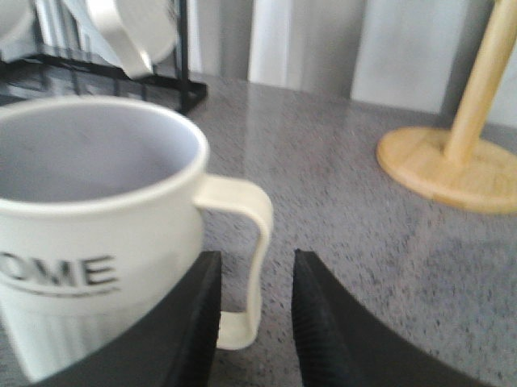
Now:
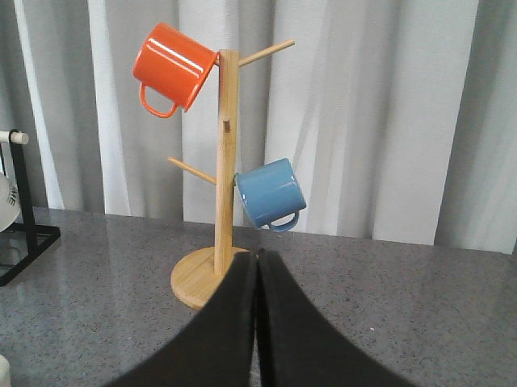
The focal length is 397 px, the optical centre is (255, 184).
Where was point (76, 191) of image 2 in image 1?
[216, 51]
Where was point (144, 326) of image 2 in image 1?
[370, 209]
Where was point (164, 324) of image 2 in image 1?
[399, 211]
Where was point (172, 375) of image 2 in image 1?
on the gripper
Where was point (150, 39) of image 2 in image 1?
out of view
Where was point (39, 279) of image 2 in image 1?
hidden
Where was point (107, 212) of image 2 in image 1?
[252, 80]
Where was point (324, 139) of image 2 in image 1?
out of view
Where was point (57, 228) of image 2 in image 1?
[206, 87]
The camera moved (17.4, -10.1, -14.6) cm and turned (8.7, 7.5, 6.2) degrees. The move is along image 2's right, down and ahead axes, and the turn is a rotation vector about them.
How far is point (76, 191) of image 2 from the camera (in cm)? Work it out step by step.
Same point in image 1: (216, 51)
Lens distortion: small
Without the rotation = (216, 51) rotated by (-8.7, -7.5, -6.2) degrees = (154, 121)
Disparity in x = 154 - 76 = 78 px
Pixels from centre = 154 - 255 = -101 px
Depth = (focal length * move right - pixels from centre * move ahead) / disparity = (397 * 17.4 - (-101) * (-14.6)) / 78 = (6907.8 - 1474.6) / 78 = 5433.2 / 78 = 69.7 cm
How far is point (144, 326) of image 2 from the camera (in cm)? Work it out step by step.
Same point in image 1: (370, 209)
Lens distortion: small
Without the rotation = (370, 209) rotated by (-8.7, -7.5, -6.2) degrees = (322, 259)
Disparity in x = 322 - 144 = 178 px
Pixels from centre = 322 - 255 = 67 px
Depth = (focal length * move right - pixels from centre * move ahead) / disparity = (397 * 17.4 - 67 * (-14.6)) / 178 = (6907.8 - (-978.2)) / 178 = 7886 / 178 = 44.3 cm
